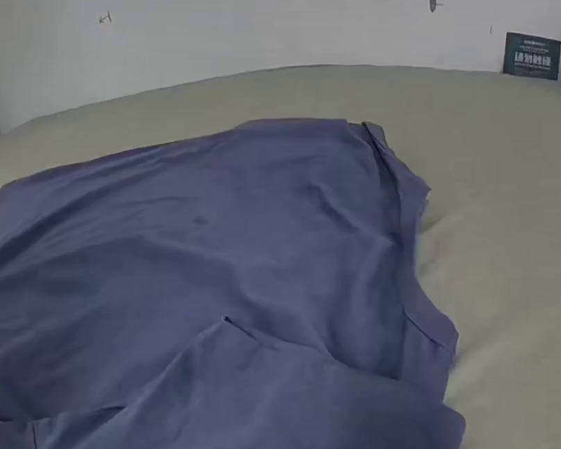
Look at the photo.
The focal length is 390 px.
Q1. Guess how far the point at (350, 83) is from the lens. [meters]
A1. 0.825 metres

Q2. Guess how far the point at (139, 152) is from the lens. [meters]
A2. 0.540 metres

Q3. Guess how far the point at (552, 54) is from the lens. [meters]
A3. 0.951 metres

